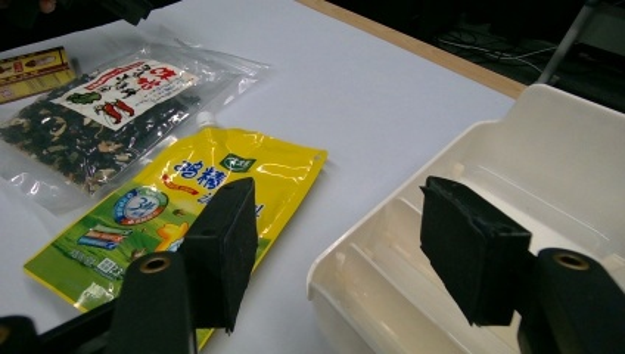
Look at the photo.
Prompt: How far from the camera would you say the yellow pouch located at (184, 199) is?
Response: approximately 0.268 metres

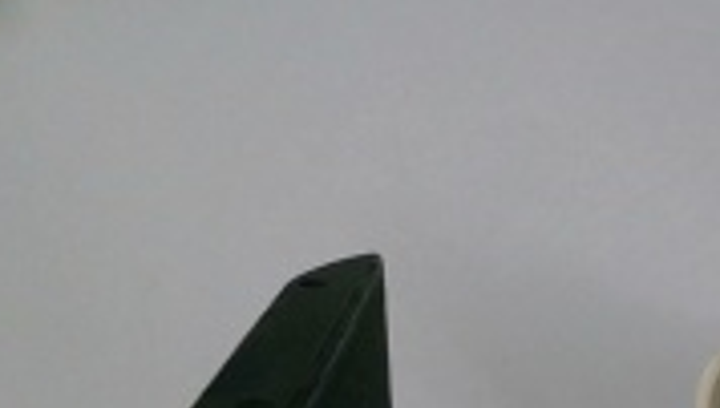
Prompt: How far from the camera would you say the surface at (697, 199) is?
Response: approximately 0.277 metres

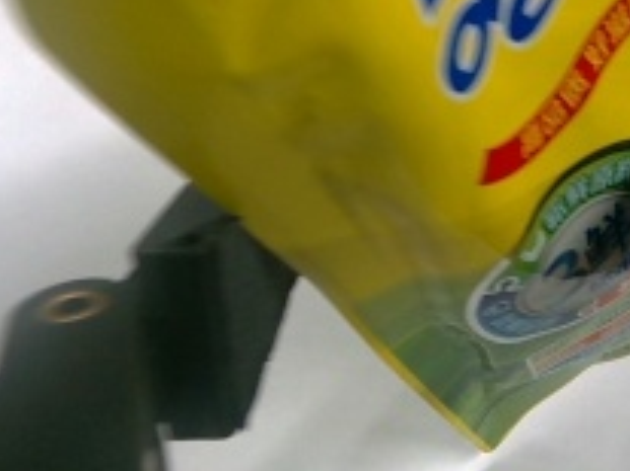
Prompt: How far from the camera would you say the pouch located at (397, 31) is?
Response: approximately 0.061 metres

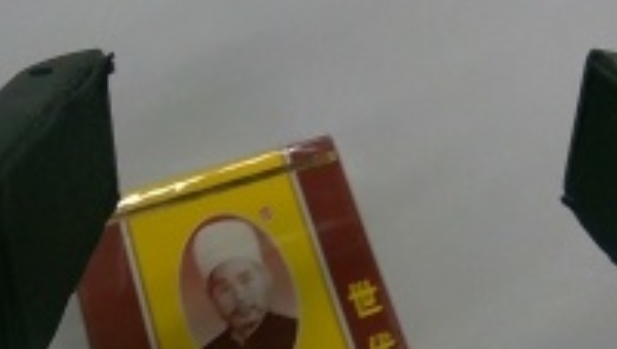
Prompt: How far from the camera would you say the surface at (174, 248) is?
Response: approximately 0.134 metres

